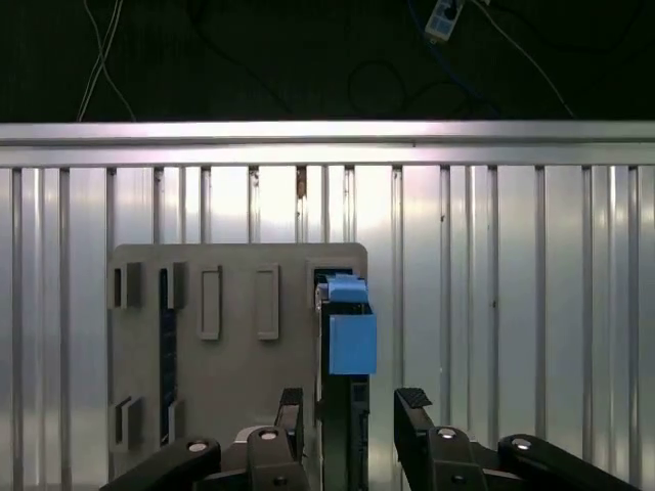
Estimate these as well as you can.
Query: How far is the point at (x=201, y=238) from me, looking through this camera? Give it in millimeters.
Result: 335 millimeters.
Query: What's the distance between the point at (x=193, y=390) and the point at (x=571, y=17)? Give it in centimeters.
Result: 142.3 centimeters.
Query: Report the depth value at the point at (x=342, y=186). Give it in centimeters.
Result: 33.8 centimeters.
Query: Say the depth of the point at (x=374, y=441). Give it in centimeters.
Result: 33.4 centimeters.
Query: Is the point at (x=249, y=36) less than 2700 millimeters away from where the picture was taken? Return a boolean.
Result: True
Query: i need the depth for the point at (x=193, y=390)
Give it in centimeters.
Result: 32.8 centimeters.
